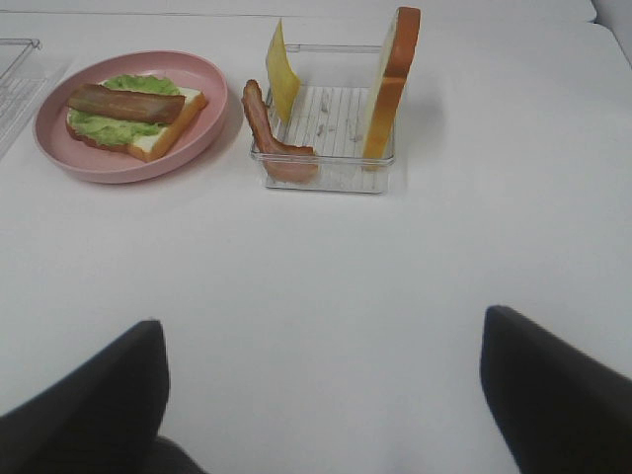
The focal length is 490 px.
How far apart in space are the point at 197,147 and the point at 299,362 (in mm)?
247

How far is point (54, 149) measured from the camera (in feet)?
1.70

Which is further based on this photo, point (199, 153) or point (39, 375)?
point (199, 153)

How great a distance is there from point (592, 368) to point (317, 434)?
28.2 centimetres

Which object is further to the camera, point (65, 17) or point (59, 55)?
point (65, 17)

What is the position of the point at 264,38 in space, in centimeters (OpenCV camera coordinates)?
(-7.0, -24.4, 67.0)

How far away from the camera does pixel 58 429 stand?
7.4 centimetres

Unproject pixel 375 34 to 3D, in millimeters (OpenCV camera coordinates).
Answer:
(79, -247, 663)

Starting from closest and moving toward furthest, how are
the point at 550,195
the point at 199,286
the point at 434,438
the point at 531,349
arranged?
the point at 531,349 → the point at 434,438 → the point at 199,286 → the point at 550,195

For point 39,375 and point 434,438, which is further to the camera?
point 39,375

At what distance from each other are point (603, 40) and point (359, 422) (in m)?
0.57

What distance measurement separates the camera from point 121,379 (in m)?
0.10

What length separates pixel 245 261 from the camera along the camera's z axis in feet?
1.42

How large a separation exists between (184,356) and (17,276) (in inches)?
6.98

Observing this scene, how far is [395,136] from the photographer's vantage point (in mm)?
531

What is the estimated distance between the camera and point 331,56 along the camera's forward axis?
0.57 meters

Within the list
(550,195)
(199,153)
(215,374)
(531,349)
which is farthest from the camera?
(199,153)

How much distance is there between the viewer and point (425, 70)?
0.61 m

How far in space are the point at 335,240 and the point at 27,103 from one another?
42.5 centimetres

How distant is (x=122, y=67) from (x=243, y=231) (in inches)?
11.61

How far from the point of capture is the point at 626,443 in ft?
0.23

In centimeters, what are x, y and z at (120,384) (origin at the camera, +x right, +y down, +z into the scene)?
(-3.7, 3.1, 9.4)

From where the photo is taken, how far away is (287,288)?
16.29 inches
